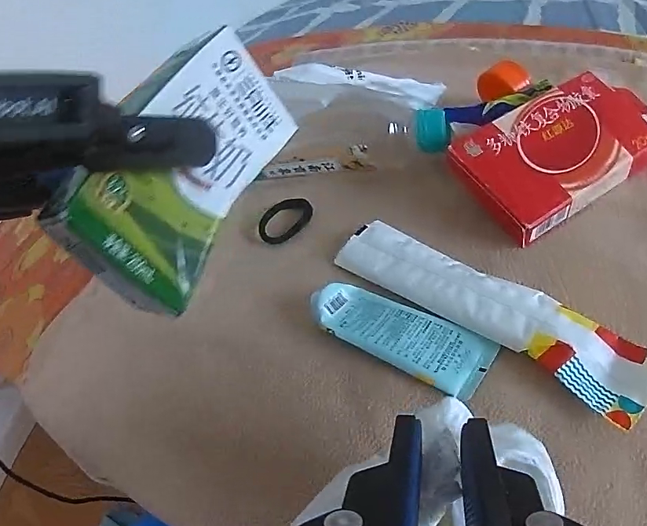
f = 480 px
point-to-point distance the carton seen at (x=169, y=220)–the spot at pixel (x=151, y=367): 17 centimetres.
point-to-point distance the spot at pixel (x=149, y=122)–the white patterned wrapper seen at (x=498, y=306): 18 centimetres.
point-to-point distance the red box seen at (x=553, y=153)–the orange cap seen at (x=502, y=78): 10 centimetres.
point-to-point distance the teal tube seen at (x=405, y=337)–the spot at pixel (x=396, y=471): 15 centimetres.
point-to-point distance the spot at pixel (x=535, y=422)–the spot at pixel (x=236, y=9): 121 centimetres.
